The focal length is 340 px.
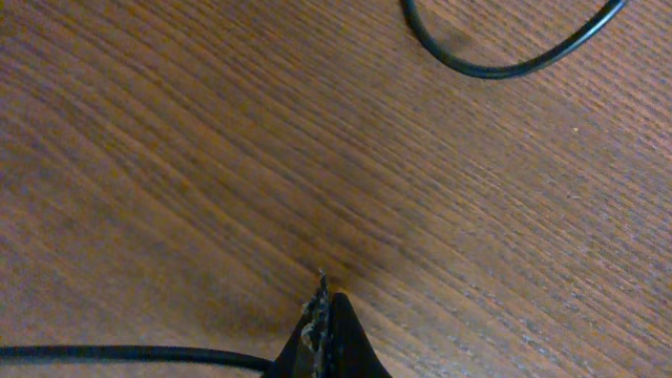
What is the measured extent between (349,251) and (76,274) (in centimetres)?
8.2

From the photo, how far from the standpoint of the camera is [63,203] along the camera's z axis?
103 millimetres

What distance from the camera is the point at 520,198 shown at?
103mm

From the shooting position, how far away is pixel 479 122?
0.106 metres

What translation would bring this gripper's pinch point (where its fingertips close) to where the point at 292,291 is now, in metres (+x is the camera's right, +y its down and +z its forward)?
(-0.012, -0.004, 0.005)

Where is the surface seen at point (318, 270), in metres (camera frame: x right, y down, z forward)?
(-0.005, 0.024, 0.101)

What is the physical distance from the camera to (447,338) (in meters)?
0.100

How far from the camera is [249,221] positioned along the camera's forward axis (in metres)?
0.102

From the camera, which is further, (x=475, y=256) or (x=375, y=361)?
(x=475, y=256)

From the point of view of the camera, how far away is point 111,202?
103 mm

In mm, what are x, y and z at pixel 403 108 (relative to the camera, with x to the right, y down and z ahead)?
(21, -25, 106)

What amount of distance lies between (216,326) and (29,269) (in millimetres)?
59

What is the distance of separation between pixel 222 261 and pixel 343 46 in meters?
0.076

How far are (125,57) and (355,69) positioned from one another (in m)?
0.073

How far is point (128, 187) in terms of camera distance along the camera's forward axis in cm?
10.3

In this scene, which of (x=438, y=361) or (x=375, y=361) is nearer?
(x=375, y=361)

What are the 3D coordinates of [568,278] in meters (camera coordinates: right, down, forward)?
(0.070, 0.027, 0.101)

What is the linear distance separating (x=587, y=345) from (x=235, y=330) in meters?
0.104

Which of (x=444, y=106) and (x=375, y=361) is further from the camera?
(x=444, y=106)

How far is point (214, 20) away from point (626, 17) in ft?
0.433

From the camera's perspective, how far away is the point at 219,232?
10.2 centimetres

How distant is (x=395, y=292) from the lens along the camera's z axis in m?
0.101

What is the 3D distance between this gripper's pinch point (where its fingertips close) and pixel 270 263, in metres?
0.023

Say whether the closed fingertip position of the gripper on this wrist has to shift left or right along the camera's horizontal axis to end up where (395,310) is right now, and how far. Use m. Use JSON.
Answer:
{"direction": "right", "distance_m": 0.018}
